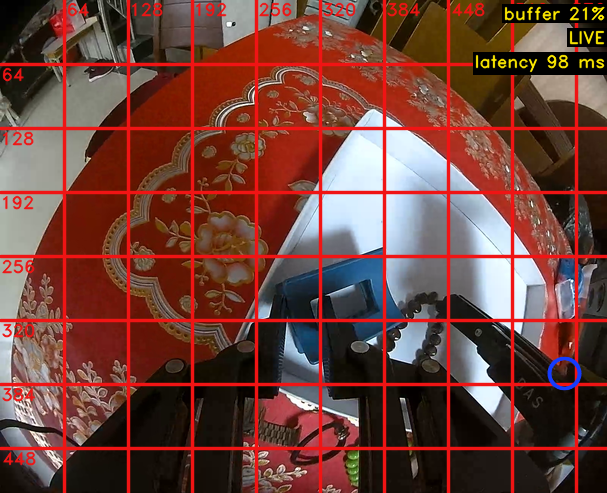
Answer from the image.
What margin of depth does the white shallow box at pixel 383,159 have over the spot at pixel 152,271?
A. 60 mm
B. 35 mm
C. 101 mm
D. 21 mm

A

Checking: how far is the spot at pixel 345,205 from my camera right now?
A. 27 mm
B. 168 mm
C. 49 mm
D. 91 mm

B

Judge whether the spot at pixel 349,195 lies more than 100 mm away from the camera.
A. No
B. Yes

B

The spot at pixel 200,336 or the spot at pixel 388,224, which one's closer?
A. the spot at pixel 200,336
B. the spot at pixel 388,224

A

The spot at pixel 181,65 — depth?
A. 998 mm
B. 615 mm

A

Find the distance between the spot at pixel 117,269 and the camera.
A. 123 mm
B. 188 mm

A

